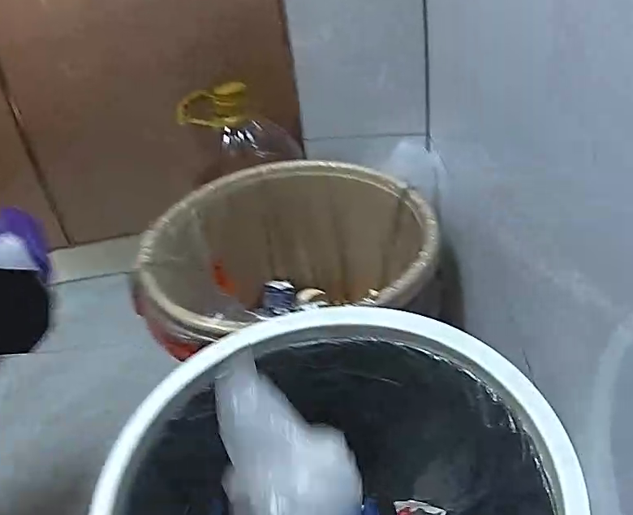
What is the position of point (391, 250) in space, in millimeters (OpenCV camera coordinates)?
(80, -9, 534)

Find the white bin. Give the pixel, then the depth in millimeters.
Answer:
(138,458), 239 millimeters

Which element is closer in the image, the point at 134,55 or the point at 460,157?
the point at 460,157

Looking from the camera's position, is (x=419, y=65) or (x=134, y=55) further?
(x=134, y=55)

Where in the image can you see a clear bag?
[284, 499]

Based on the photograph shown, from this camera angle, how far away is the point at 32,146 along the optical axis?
2.375ft

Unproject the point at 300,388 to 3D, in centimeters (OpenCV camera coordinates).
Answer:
(-1.0, 7.9, 29.6)

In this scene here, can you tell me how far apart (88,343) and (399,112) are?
23.38 inches

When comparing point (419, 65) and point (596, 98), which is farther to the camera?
point (419, 65)

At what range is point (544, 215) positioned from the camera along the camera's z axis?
0.831 ft

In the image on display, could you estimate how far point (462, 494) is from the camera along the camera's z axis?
0.290 m

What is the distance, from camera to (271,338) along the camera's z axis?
273 millimetres

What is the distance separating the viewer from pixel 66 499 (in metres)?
0.530

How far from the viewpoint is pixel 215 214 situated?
53.3 centimetres

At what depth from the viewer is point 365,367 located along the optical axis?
0.934ft

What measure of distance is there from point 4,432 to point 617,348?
785mm

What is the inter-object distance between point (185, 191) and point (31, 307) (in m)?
0.724

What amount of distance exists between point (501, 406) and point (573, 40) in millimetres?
180

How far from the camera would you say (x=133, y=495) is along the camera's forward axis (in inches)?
9.09
